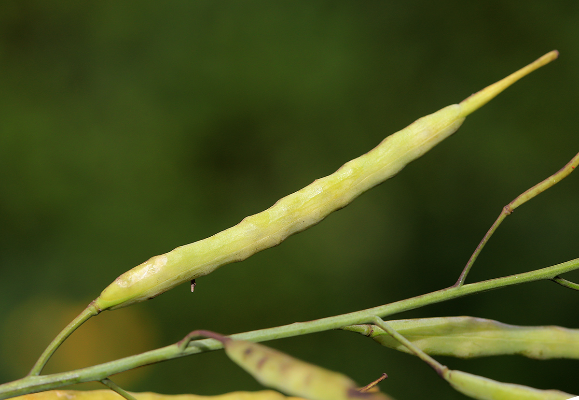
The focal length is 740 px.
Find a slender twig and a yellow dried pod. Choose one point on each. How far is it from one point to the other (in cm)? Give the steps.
Slender twig: pixel (63, 336), depth ≈ 7.0 cm
Yellow dried pod: pixel (298, 203), depth ≈ 7.3 cm
Gap across the image ≈ 2.6 cm
Depth gap = 7.3 − 7.0 = 0.3 cm
Total distance = √(gap across the image² + depth gap²) = √(2.6² + 0.3²) = 2.6 cm
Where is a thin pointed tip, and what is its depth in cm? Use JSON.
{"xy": [503, 84], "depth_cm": 7.1}
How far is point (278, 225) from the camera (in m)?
0.07
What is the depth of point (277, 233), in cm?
7.3
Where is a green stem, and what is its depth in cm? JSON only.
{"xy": [410, 346], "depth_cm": 6.6}
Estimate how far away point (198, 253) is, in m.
0.07
